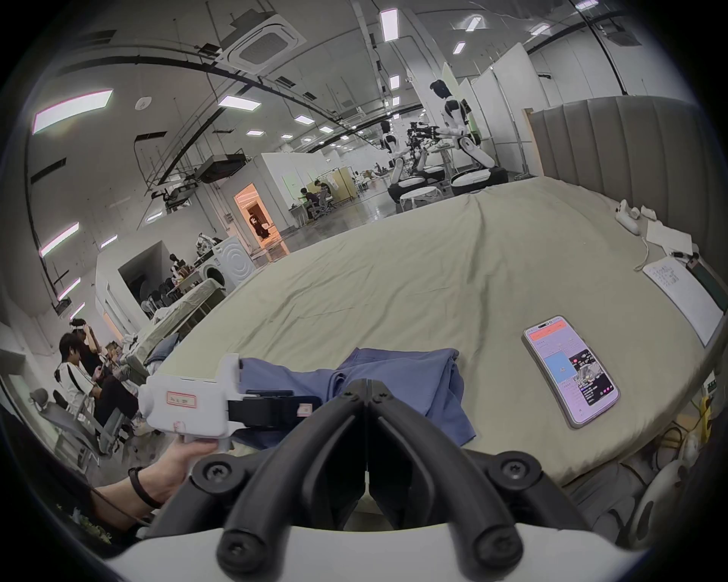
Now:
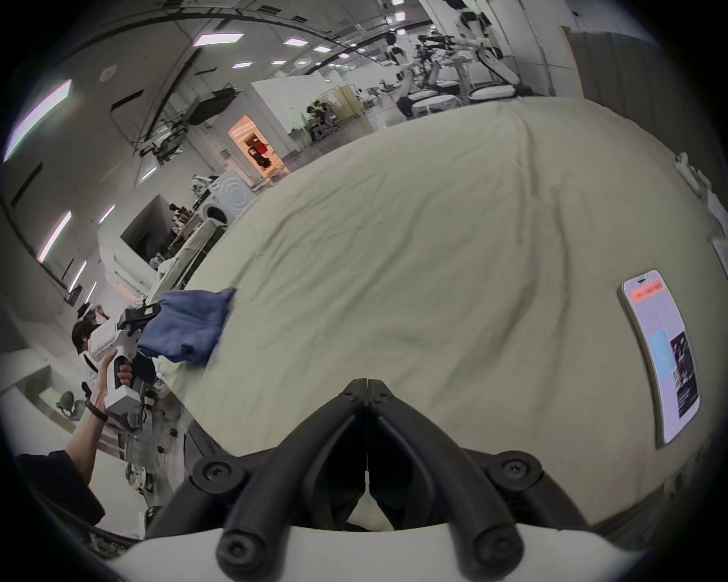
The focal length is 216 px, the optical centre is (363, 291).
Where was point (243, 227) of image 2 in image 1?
[248, 294]
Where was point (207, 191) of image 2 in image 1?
[210, 252]
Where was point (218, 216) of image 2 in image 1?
[218, 278]
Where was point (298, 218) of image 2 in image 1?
[302, 296]
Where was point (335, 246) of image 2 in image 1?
[333, 320]
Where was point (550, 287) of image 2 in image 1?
[470, 340]
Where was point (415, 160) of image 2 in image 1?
[394, 256]
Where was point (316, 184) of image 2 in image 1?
[316, 268]
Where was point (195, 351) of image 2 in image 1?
moved
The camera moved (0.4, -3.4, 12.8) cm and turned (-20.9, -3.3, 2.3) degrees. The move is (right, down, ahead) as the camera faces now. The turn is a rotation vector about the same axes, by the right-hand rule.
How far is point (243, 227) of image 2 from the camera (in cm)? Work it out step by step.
Match in image 1: (248, 294)
Lens distortion: too large to triangulate
Estimated depth: about 79.3 cm
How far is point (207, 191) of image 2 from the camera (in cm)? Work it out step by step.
Match in image 1: (210, 252)
Lens distortion: too large to triangulate
Estimated depth: about 204.7 cm
